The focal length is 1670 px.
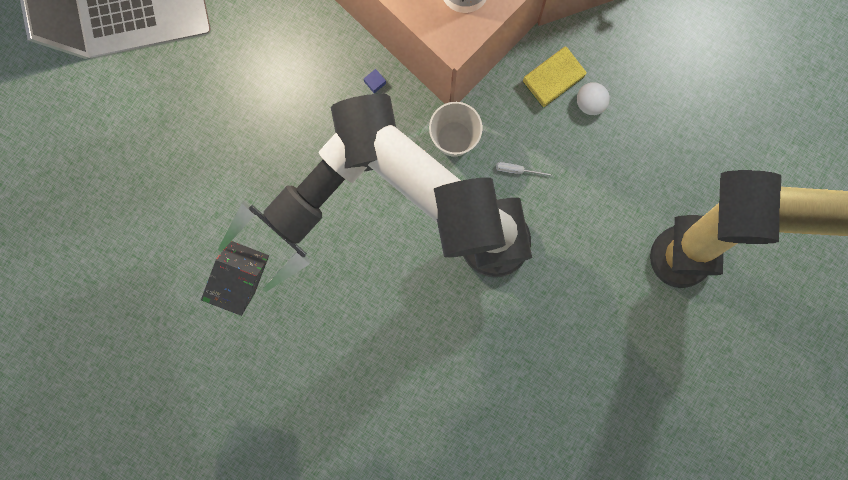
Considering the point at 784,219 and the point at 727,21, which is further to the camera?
the point at 727,21

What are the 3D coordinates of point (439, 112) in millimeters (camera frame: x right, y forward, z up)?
(26, 2818, 215)

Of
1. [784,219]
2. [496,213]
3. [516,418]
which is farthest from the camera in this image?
[516,418]

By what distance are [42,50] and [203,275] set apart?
48.9cm

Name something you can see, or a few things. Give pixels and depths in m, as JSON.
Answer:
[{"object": "cup", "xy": [455, 128], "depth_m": 2.904}, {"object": "box", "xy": [235, 278], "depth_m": 2.485}]

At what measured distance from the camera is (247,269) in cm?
249.7

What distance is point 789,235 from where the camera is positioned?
2.889m

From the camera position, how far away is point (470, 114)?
2.832 metres

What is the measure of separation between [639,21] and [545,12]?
196mm

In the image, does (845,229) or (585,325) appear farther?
(585,325)

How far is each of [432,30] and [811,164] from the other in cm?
75.0

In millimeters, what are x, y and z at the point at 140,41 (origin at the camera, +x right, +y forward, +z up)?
(-495, 2912, 346)

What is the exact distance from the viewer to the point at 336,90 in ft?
9.564

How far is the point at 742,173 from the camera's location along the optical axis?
7.232ft

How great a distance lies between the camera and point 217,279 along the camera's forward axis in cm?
248.6

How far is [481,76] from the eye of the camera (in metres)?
2.885

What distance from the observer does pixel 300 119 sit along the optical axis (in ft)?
9.545

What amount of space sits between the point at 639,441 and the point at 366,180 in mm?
649
